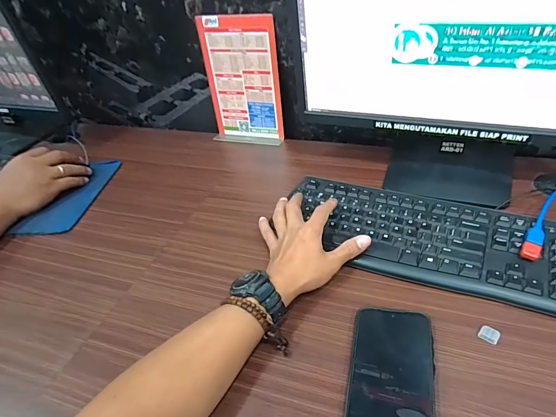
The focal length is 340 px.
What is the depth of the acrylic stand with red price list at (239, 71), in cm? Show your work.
Opposite edges: (233, 14), (245, 143)
Physical span ~ 25.0 cm
Span in pixels = sqrt((245 - 233)**2 + (143 - 14)**2) = 130 px
Depth = focal length * physical span / span in pixels = 340 * 25.0 / 130 = 65.4 cm
